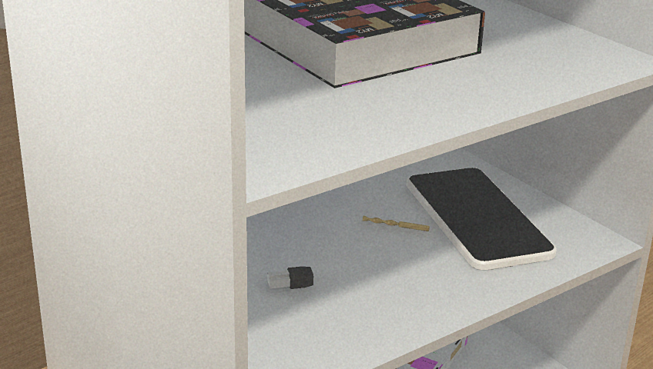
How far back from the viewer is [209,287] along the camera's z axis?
0.615m

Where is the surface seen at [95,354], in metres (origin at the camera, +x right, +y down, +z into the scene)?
(-0.177, 0.131, 0.817)

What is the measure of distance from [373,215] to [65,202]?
247mm

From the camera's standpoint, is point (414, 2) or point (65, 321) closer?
point (414, 2)

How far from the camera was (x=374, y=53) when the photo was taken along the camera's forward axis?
722 mm

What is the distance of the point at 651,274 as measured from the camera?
110.5 cm

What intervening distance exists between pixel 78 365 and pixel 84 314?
6.9 cm

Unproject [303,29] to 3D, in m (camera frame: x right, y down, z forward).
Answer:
(-0.016, -0.106, 0.729)

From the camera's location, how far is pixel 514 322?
3.246 ft

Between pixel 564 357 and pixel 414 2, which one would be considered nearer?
pixel 414 2

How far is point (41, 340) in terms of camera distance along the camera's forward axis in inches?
88.18

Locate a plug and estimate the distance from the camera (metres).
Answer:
[291,277], 0.766 metres

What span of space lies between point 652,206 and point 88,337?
445mm

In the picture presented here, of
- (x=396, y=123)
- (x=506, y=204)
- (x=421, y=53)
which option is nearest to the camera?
(x=396, y=123)

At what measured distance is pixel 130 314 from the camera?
2.403 feet

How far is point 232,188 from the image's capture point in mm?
560

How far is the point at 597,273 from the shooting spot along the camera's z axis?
811 mm

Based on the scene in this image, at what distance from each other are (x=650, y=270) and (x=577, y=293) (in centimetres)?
23.7
